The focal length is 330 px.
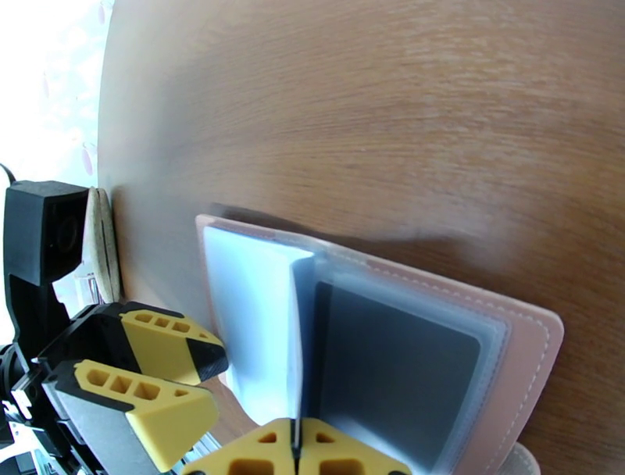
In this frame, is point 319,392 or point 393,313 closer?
point 393,313

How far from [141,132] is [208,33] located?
13.1 cm

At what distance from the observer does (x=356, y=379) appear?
0.098 m

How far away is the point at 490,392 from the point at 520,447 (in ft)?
0.083

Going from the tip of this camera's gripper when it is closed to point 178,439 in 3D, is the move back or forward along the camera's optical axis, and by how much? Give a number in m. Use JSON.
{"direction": "forward", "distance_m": 0.018}

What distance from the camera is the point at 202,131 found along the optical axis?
0.157 m

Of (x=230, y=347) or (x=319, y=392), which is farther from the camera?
(x=230, y=347)

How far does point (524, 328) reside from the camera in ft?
0.195

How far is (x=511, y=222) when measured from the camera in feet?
0.211

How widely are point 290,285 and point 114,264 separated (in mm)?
359

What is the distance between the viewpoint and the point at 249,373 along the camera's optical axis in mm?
150

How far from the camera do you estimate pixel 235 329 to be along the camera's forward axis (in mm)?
146

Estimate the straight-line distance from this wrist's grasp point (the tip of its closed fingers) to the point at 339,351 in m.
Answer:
0.025

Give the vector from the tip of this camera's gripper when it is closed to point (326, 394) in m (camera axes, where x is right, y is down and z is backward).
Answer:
(0.005, -0.002, -0.020)

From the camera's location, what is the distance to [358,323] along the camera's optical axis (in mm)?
94

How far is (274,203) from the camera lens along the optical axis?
12.4cm

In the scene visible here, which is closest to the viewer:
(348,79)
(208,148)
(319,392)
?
(348,79)

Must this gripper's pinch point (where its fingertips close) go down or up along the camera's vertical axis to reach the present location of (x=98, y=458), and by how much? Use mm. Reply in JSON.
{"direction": "down", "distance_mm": 50}

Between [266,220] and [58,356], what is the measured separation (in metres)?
0.124

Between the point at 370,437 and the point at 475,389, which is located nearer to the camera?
the point at 475,389

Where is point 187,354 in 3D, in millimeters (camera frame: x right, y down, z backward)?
(-61, 48, -155)

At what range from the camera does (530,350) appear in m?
0.059

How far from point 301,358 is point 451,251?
0.203 feet

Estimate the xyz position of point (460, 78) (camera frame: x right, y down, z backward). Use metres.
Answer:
(0.038, -0.044, -0.064)

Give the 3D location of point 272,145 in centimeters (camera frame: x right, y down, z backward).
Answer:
(-1.3, -4.3, -11.9)

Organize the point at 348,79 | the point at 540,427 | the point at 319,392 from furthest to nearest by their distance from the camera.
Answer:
the point at 319,392 > the point at 348,79 > the point at 540,427

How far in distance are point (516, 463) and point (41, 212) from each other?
0.650ft
